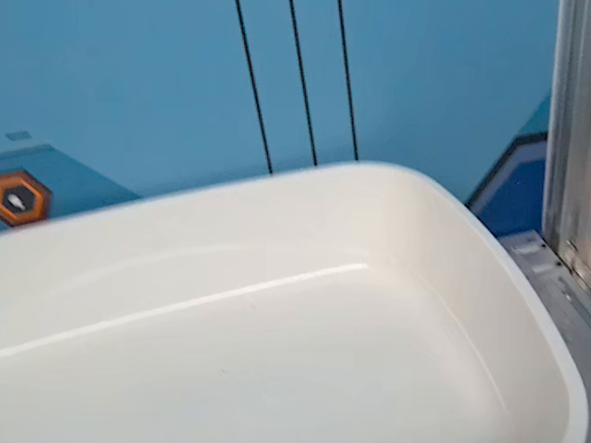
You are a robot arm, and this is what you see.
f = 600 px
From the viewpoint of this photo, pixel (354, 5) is 46 cm away.
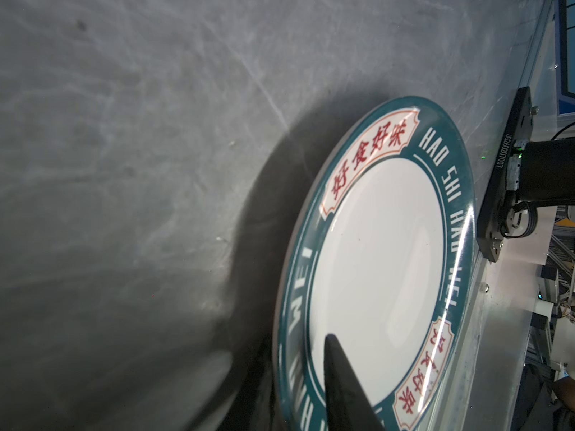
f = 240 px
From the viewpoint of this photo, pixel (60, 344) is 6 cm away.
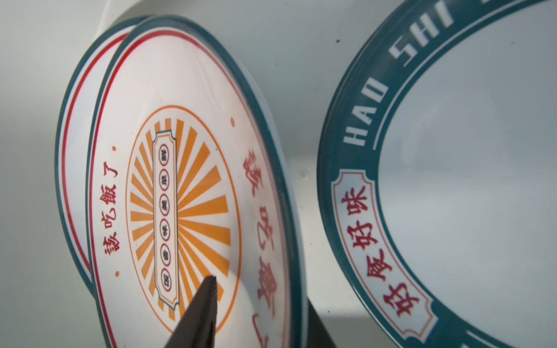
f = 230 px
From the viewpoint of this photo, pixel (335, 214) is 12 cm away.
